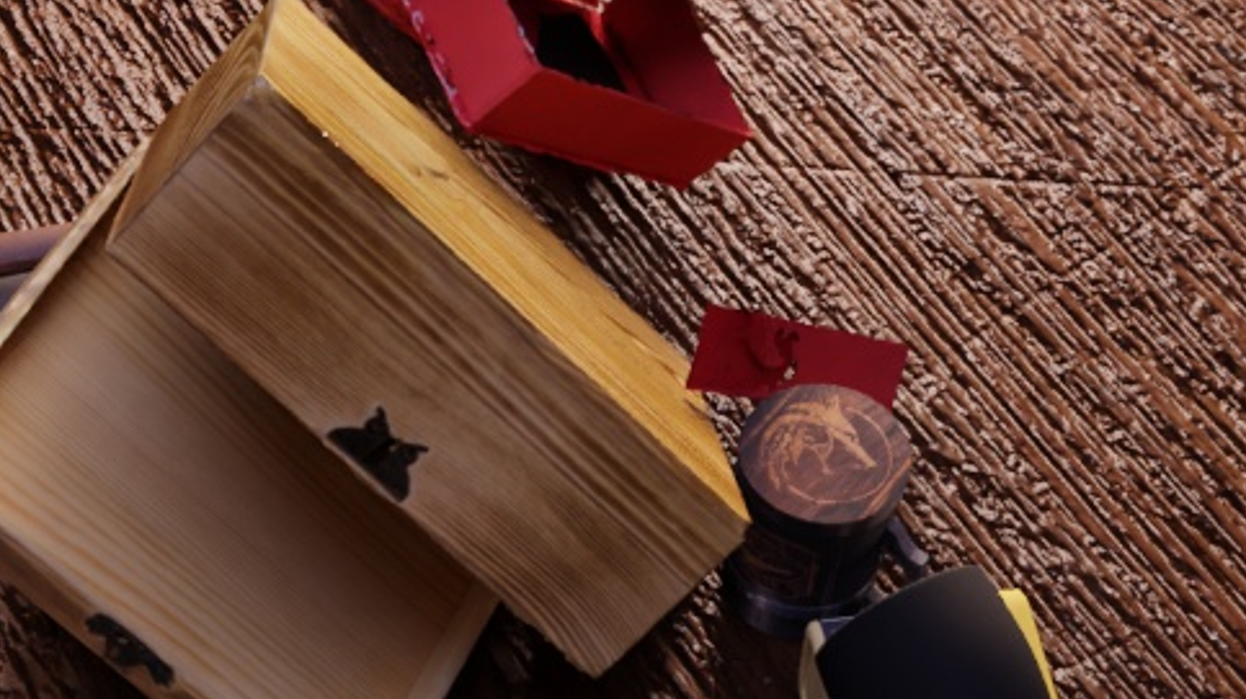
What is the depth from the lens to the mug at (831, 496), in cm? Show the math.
Opposite edges: (796, 386), (796, 634)
Physical size across the view: about 11.9 cm
Apparent size = 634 - 386 = 248 px
Focal length: about 2370 px
Distance = focal length * physical size / apparent size = 2370 * 11.9 / 248 = 113.7 cm
